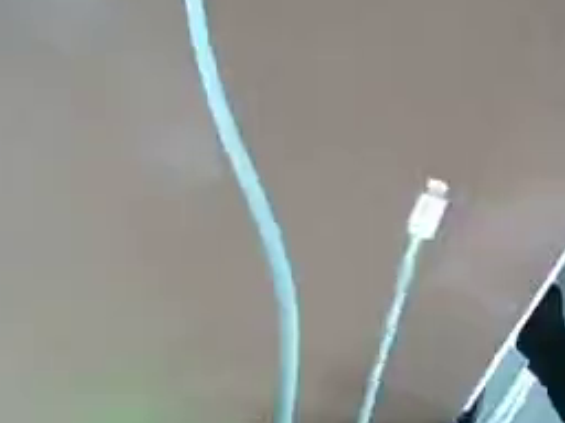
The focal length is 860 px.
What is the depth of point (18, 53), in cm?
49.8
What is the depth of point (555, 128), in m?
0.542
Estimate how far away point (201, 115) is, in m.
0.522
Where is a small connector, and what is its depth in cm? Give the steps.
Location: (431, 203)
Edge pixels: (417, 237), (441, 180)
Size in pixels = sqrt((441 - 417)**2 + (237 - 180)**2) = 62 px
Actual size ~ 4.0 cm
Depth = focal length * actual size / size in pixels = 860 * 4.0 / 62 = 55.5 cm
